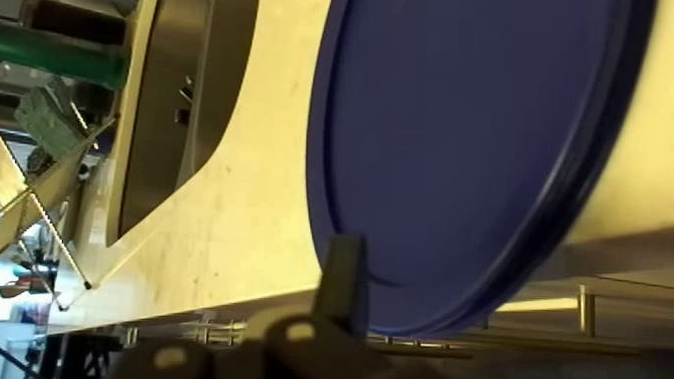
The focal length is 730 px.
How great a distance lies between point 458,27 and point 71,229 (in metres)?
1.519

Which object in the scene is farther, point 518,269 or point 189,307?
point 189,307

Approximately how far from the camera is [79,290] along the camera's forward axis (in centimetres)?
125.5

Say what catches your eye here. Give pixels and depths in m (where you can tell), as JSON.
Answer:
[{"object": "sink", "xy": [186, 66]}, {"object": "round dark blue lid", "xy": [478, 45], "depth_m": 0.202}]

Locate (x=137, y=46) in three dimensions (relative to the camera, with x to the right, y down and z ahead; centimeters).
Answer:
(-30.0, -21.9, 116.5)

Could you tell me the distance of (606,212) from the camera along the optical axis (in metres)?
0.151

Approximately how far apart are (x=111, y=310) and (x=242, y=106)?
52.0cm

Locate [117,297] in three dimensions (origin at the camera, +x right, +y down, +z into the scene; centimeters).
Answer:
(-24.1, 12.1, 85.4)

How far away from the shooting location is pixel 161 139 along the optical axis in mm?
963

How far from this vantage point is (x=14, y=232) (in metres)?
1.374

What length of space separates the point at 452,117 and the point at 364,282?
0.280 feet

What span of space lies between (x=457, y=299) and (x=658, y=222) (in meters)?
0.059

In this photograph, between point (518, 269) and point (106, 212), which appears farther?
point (106, 212)

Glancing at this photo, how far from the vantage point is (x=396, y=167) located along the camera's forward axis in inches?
9.40

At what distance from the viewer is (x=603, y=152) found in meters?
0.152

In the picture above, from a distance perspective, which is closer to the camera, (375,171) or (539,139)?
(539,139)

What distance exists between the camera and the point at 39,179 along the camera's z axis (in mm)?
1155

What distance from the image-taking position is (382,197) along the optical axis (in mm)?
244
